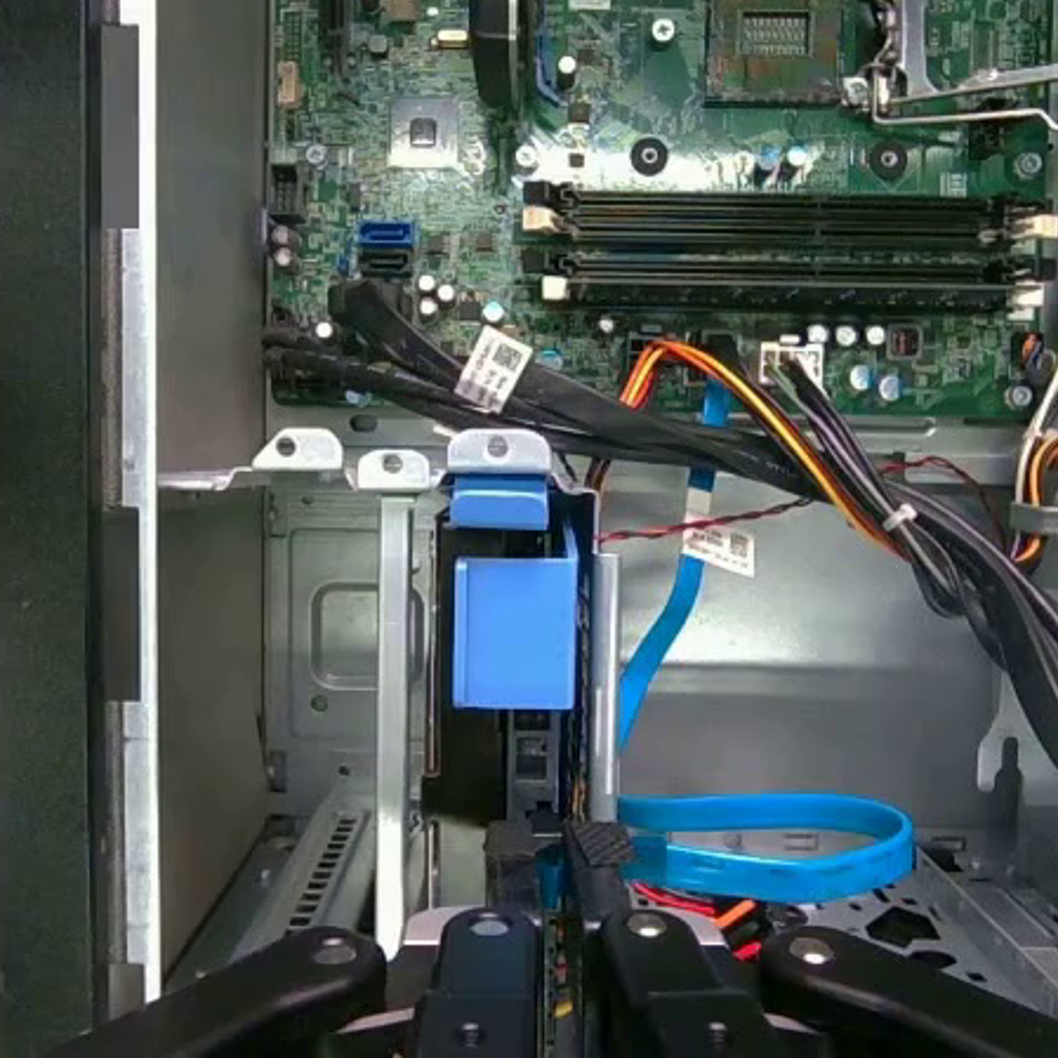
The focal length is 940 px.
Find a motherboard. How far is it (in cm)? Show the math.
Position in the image: (604, 140)
Opposite edges: (269, 160), (1047, 176)
Apparent size = sqrt((1047 - 269)**2 + (176 - 160)**2) = 778 px
Actual size ~ 24.6 cm
Distance = focal length * actual size / apparent size = 940 * 24.6 / 778 = 29.7 cm
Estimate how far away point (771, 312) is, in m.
0.292
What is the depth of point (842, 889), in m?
0.161
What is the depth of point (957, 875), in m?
0.310
